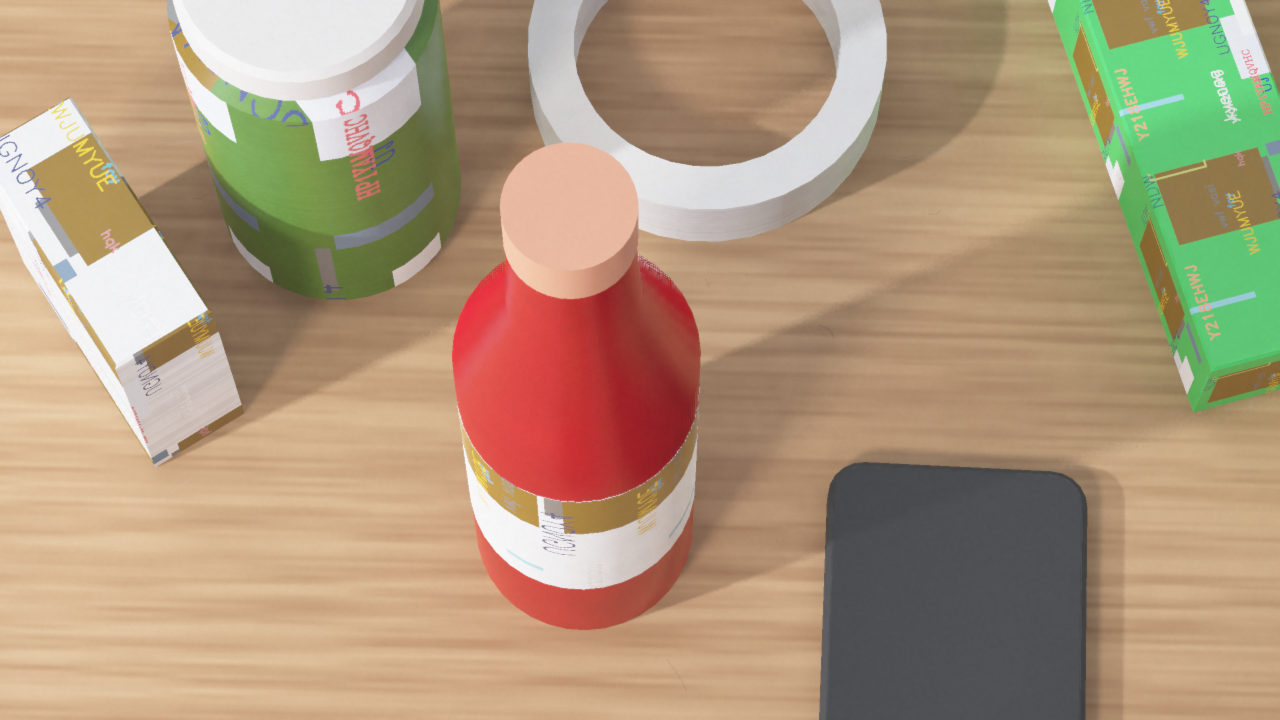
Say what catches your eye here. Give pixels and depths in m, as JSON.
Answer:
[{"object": "bottle", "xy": [578, 399], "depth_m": 0.830}]

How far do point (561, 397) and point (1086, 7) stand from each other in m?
0.25

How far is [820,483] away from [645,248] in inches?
3.37

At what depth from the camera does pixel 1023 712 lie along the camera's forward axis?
3.165 feet

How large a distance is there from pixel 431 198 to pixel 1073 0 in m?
0.19

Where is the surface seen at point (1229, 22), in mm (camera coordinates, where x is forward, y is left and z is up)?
(1005, -165, 95)

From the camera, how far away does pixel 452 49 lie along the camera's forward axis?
104.1cm

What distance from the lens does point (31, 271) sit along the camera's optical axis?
1009 millimetres

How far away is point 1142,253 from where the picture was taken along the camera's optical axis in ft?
3.32

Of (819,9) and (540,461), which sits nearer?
(540,461)

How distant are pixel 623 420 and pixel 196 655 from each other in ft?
0.63

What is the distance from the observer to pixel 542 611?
97.2cm

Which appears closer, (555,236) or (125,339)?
(555,236)

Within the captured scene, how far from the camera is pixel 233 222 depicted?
989 mm

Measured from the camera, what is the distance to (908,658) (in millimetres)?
970

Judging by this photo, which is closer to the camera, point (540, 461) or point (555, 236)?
point (555, 236)

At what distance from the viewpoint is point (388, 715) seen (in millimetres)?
973

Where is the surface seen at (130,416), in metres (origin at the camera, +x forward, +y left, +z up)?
(0.971, 0.138, -0.015)
